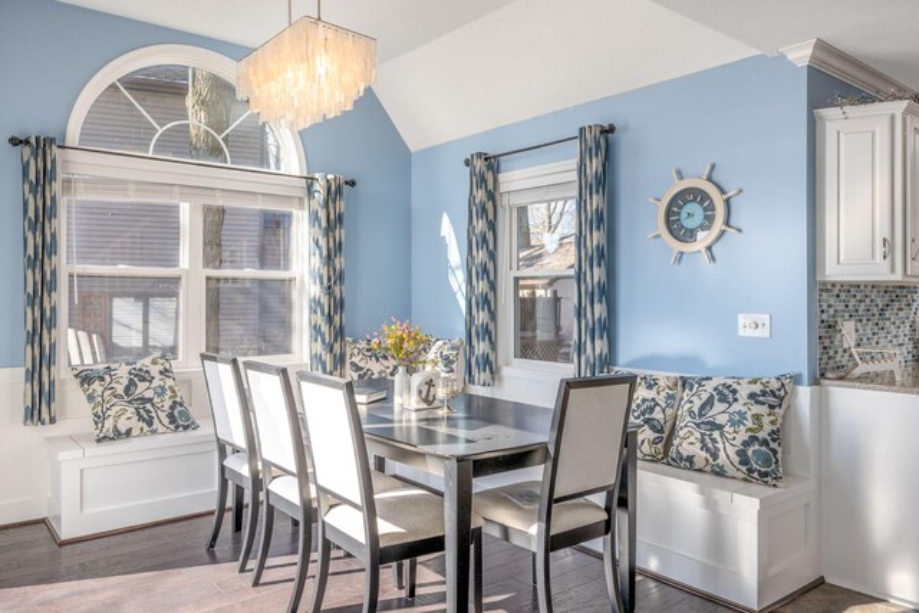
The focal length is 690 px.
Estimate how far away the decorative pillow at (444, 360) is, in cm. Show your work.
Edges: (457, 338), (457, 378)
Real span ≈ 28.7 cm
Span in the image = 378 - 338 = 40 px
Depth = focal length × real span / span in the image = 690 × 28.7 / 40 = 495.1 cm
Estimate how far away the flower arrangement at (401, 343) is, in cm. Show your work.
Edges: (376, 331), (425, 360)
Real span ≈ 26.0 cm
Span in the image = √((425 - 376)² + (360 - 331)²) = 57 px
Depth = focal length × real span / span in the image = 690 × 26.0 / 57 = 314.7 cm
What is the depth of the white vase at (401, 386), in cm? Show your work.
Edges: (401, 366), (401, 406)
Real span ≈ 18.6 cm
Span in the image = 406 - 366 = 40 px
Depth = focal length × real span / span in the image = 690 × 18.6 / 40 = 320.9 cm
